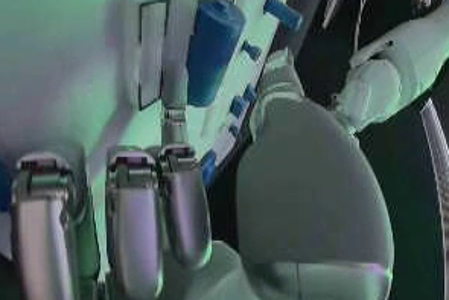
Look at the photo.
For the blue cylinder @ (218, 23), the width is 3 cm.
